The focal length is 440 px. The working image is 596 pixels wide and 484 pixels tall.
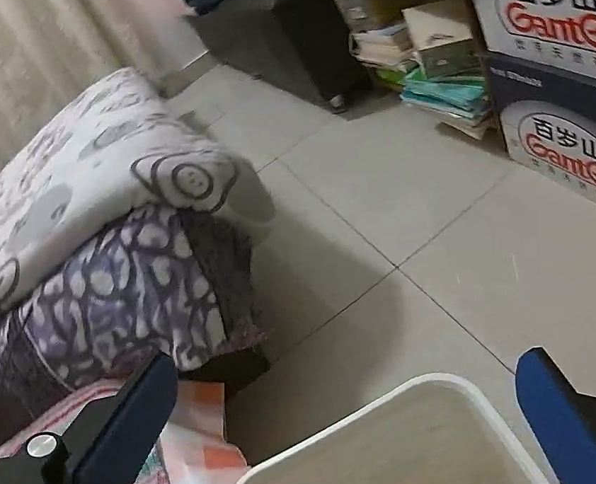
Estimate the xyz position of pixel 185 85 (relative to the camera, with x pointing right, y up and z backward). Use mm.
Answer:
(-665, 886, -2344)

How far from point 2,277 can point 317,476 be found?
1.723 ft

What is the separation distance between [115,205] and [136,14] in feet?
6.706

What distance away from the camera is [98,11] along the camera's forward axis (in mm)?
1959

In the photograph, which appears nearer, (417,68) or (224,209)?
(224,209)

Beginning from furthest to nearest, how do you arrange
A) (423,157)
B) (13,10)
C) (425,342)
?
(13,10), (423,157), (425,342)

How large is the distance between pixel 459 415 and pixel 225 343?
1.077ft

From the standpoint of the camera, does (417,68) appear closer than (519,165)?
No

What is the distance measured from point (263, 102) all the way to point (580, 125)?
1.227 m

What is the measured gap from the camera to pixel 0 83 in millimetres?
1929

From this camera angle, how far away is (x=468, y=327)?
0.609 metres

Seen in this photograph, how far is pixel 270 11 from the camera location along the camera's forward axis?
989 millimetres

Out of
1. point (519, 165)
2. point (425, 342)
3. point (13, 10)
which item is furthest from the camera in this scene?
point (13, 10)

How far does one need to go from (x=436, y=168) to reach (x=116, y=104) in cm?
79.1

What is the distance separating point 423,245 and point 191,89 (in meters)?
1.889

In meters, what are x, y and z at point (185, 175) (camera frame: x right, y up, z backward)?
(-0.151, 0.088, -0.568)

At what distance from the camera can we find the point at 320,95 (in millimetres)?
1190

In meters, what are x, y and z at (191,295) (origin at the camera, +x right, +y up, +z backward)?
(-0.134, -0.066, -0.534)

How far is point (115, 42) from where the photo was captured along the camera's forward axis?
6.804ft

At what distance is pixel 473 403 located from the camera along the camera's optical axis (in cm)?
28.3

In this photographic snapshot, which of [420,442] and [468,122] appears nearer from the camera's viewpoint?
[420,442]

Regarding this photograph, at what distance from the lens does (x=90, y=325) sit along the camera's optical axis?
0.524m

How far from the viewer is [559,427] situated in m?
0.080
